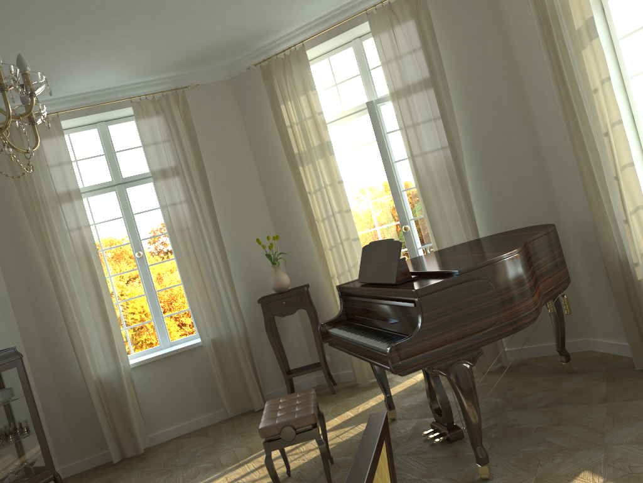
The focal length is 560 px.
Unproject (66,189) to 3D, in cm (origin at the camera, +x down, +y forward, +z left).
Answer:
(-50, 540, 248)

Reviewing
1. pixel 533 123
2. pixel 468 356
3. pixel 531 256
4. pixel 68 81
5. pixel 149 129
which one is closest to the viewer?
pixel 468 356

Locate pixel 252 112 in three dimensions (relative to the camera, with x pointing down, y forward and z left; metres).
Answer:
(-1.39, 6.02, 0.74)

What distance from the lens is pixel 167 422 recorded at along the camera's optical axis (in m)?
5.70

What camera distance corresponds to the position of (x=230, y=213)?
600 cm

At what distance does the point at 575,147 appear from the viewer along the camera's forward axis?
402 cm

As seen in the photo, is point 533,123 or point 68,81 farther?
point 68,81

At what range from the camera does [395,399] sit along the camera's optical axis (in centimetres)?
494

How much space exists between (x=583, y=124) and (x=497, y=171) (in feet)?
3.38

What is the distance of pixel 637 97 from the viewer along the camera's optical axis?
13.3ft

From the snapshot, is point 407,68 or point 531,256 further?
point 407,68

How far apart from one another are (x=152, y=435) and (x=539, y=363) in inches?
150

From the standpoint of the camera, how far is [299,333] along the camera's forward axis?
20.1ft

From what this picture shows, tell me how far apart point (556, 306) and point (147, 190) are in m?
4.25

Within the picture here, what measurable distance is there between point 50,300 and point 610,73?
5.31 meters

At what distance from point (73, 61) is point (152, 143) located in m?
1.13

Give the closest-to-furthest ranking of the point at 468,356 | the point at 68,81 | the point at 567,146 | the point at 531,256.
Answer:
the point at 468,356 → the point at 531,256 → the point at 567,146 → the point at 68,81

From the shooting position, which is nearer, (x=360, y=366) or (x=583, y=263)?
(x=583, y=263)

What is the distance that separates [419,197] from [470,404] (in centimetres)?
241

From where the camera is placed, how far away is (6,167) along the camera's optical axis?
5.45 meters

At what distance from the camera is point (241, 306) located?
597 cm

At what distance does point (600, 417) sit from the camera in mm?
3502

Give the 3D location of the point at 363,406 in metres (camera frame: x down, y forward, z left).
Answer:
(1.48, 4.99, -0.38)
